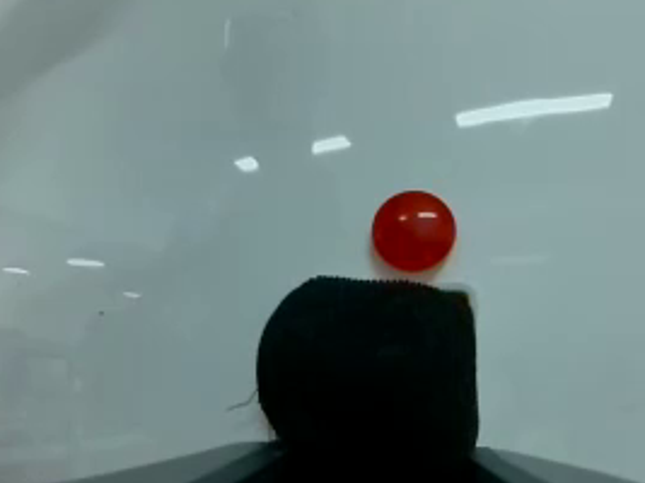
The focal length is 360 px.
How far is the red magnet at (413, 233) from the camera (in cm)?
12.3
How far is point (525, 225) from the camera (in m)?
0.127
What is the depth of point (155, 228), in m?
0.150
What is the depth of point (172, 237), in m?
0.148
